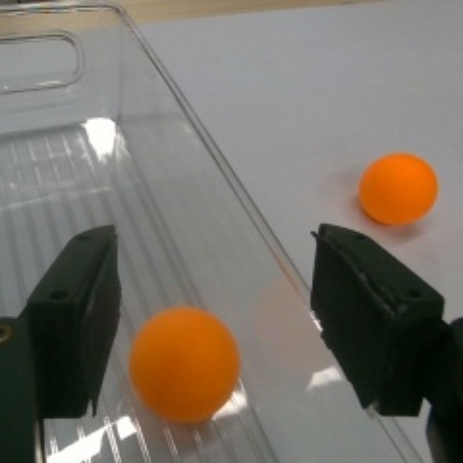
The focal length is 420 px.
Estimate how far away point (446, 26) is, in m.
0.425
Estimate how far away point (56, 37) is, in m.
0.224
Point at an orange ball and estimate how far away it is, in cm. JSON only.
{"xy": [186, 350], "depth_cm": 14.0}
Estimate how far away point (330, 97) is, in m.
0.319
